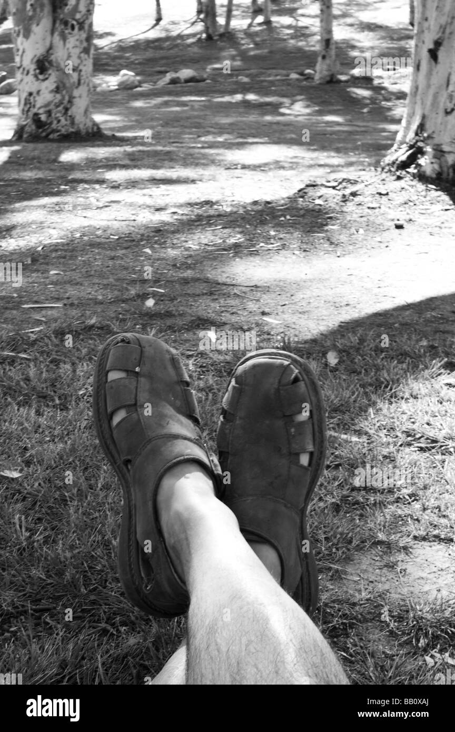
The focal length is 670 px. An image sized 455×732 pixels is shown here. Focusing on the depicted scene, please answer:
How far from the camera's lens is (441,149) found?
209 inches

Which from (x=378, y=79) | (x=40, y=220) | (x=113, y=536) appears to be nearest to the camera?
(x=113, y=536)

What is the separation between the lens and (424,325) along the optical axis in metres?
3.35

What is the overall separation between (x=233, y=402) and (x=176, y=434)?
10.4 inches

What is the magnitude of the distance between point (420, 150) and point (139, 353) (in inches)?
155

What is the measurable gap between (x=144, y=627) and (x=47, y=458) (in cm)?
80

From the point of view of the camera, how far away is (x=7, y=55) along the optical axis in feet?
72.4

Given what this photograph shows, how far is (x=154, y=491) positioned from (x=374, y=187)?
13.4 ft

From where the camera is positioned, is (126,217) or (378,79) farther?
(378,79)

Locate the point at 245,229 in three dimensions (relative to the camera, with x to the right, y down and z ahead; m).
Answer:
(0.13, -0.97, 4.75)

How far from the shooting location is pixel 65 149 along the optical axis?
7664 millimetres

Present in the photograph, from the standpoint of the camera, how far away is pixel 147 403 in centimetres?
228

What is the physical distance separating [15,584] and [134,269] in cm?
248

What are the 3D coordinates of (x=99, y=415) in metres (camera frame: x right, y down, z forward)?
(-0.43, 0.17, 2.26)

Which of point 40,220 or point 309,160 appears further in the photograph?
point 309,160

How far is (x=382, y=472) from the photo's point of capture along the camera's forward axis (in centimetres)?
233

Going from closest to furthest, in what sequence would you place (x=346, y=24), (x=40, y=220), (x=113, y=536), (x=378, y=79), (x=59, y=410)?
(x=113, y=536)
(x=59, y=410)
(x=40, y=220)
(x=378, y=79)
(x=346, y=24)

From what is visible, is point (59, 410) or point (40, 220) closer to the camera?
point (59, 410)

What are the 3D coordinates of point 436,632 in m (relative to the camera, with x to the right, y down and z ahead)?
(0.54, 0.69, 1.74)

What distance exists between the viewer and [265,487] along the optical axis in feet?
6.71

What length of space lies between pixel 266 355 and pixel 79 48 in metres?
6.98

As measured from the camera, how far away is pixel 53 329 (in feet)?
10.7

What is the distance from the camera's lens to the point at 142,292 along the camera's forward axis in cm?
370
